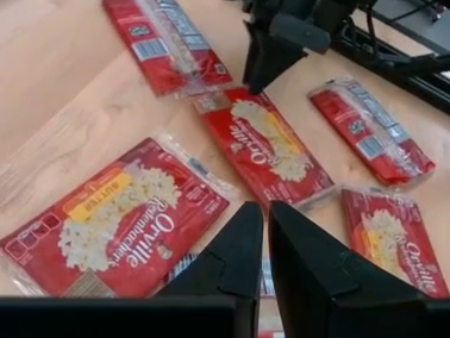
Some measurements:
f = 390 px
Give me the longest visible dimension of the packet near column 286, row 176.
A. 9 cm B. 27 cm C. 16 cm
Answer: C. 16 cm
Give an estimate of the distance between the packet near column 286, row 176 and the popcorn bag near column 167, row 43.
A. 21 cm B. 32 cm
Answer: A. 21 cm
